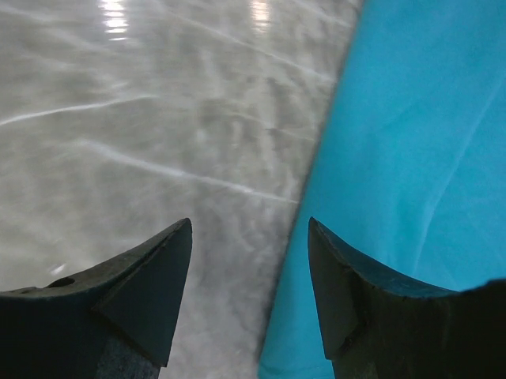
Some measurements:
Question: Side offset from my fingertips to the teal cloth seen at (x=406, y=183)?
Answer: right: 9.9 cm

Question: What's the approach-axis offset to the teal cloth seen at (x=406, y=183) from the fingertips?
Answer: about 4.8 cm

